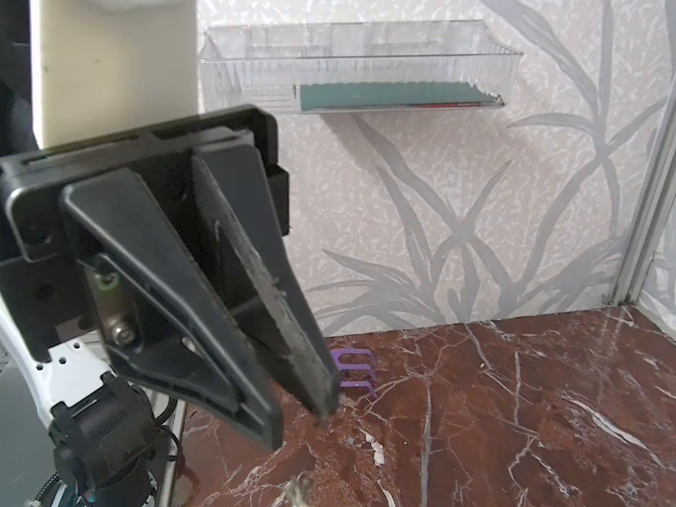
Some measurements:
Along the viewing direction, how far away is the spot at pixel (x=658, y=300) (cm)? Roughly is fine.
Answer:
The depth is 78 cm.
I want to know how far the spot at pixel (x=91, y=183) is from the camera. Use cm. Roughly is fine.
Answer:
About 12 cm.
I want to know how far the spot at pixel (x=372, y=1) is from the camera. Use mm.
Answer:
Close to 608 mm.
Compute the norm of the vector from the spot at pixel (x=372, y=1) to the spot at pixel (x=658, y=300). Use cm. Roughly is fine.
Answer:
That's roughly 62 cm.
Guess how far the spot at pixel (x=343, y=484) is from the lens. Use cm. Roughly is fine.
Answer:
49 cm.
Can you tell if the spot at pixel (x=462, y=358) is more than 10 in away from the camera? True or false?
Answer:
True.
